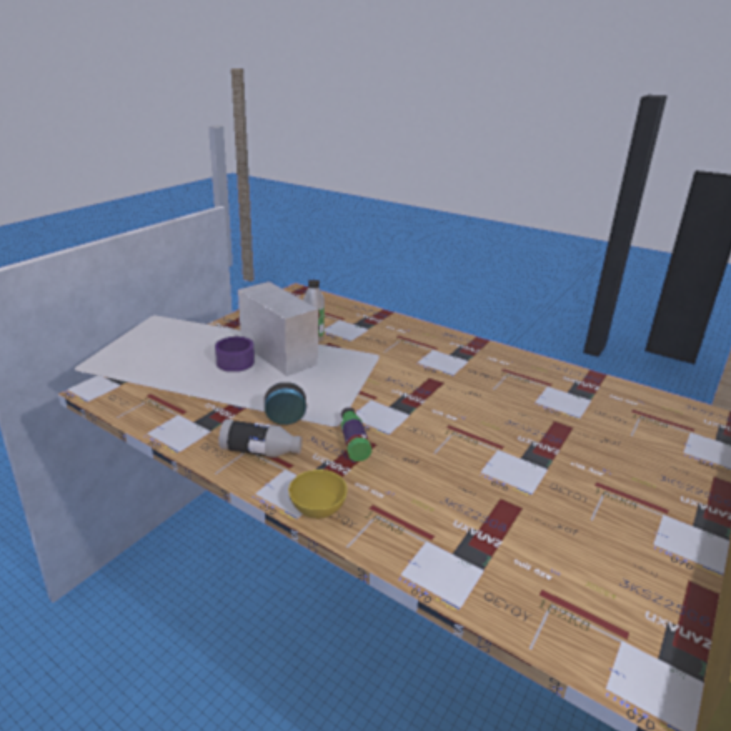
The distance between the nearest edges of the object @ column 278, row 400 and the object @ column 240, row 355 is 19.7 cm.
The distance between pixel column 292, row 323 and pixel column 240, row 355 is 14.8 cm.
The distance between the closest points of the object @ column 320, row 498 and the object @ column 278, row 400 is 17.6 cm.
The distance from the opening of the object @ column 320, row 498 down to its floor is 3.0 cm.
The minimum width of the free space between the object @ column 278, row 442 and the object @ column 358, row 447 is 8.0 cm.
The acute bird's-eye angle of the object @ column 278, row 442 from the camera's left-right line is 9°.
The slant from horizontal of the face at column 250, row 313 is 90°.
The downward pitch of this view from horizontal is 30°.
